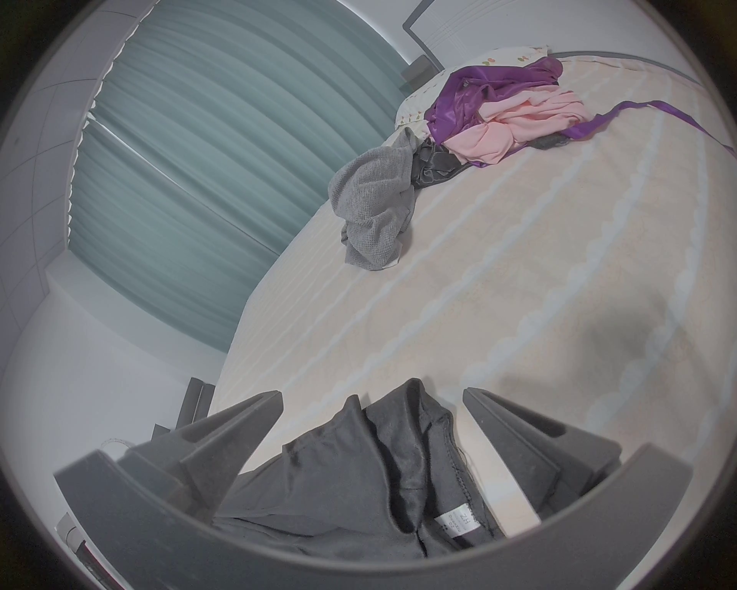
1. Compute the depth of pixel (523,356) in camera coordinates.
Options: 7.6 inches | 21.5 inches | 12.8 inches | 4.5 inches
4.5 inches
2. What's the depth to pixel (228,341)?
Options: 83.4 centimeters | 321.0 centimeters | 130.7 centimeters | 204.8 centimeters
204.8 centimeters
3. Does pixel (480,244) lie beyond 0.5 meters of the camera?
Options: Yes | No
No
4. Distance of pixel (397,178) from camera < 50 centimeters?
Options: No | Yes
Yes
